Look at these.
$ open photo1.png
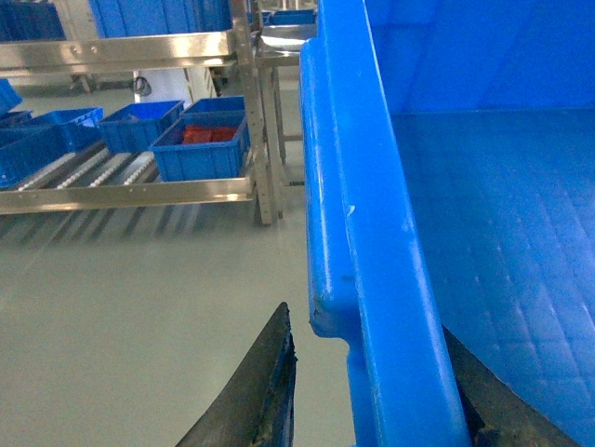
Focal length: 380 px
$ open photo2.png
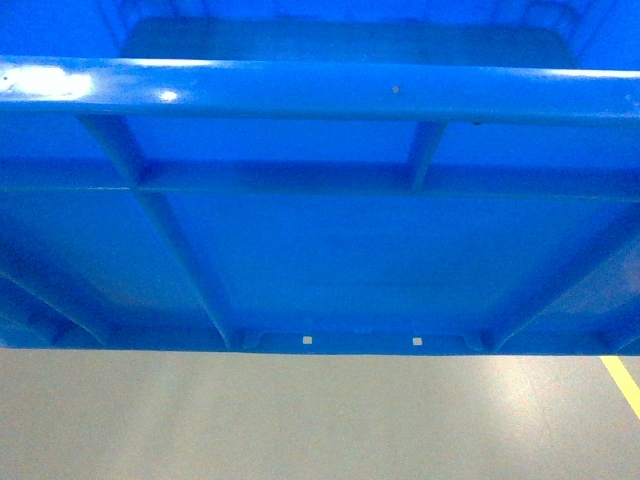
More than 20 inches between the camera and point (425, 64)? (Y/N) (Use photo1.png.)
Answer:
N.
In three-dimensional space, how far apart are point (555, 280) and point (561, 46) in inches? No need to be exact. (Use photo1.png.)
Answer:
6 inches.
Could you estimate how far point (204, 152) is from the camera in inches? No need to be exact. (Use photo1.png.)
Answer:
56 inches.
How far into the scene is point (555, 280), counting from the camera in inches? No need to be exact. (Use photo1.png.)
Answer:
10 inches.
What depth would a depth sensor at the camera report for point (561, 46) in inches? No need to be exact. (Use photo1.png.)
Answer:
10 inches.
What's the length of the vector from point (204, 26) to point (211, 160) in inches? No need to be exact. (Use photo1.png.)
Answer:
18 inches.
